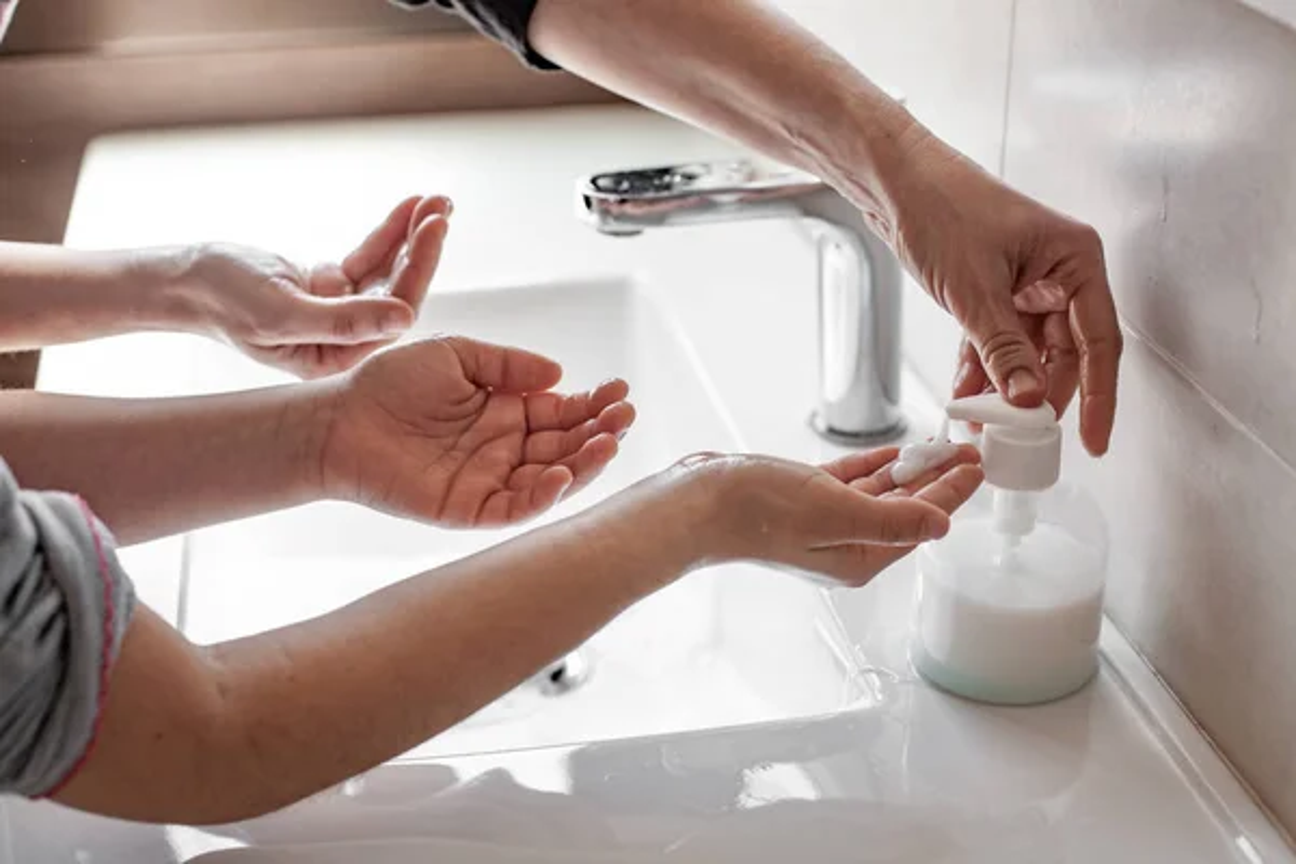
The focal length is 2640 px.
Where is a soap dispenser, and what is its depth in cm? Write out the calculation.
Pixel: (1014, 571)
Endpoints: (1003, 703), (1024, 409)
Apparent size = √((1024 - 1003)² + (703 - 409)²) = 295 px
True size ≈ 13.1 cm
Depth = focal length · true size / apparent size = 2640 · 13.1 / 295 = 117.2 cm
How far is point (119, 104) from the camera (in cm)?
185.9
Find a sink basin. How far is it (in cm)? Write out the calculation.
Pixel: (633, 655)
Endpoints: (199, 383), (828, 616)
Apparent size = √((828 - 199)² + (616 - 383)²) = 671 px
True size ≈ 37.0 cm
Depth = focal length · true size / apparent size = 2640 · 37.0 / 671 = 145.6 cm
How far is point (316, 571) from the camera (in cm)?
150.7
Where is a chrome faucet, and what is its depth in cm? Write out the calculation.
Pixel: (841, 273)
Endpoints: (642, 169), (901, 415)
Apparent size = √((901 - 642)² + (415 - 169)²) = 357 px
True size ≈ 18.6 cm
Depth = focal length · true size / apparent size = 2640 · 18.6 / 357 = 137.5 cm
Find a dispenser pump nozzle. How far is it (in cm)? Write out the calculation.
Pixel: (1014, 441)
Endpoints: (966, 398), (1057, 480)
Apparent size = √((1057 - 966)² + (480 - 398)²) = 122 px
True size ≈ 5.3 cm
Depth = focal length · true size / apparent size = 2640 · 5.3 / 122 = 114.7 cm
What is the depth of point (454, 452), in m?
1.227
